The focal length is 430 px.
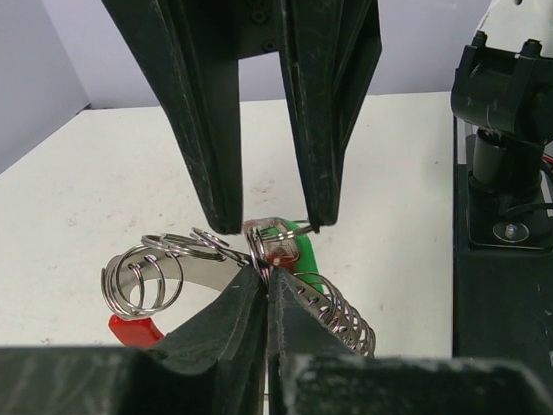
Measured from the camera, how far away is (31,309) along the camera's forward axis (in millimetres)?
444

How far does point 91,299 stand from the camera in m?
0.44

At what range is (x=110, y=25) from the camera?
32.52 inches

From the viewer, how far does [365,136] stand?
59.5 cm

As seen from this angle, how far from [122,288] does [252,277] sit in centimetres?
6.0

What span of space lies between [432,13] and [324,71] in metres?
0.63

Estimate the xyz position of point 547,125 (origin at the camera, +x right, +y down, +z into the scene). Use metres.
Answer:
(0.228, -0.069, 0.361)

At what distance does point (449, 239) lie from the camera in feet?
1.35

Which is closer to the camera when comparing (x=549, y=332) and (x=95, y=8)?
(x=549, y=332)

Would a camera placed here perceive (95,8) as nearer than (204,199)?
No

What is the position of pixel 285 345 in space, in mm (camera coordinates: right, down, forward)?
(2, 26, 79)

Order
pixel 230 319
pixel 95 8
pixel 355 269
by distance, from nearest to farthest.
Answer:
pixel 230 319 < pixel 355 269 < pixel 95 8

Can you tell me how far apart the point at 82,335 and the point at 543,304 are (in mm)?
404

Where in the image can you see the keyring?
[144, 281]

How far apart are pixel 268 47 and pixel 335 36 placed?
60 millimetres

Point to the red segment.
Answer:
(134, 330)

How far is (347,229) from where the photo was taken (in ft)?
1.48

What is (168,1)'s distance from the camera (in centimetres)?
11.9

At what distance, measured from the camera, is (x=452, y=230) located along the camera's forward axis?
0.42 m
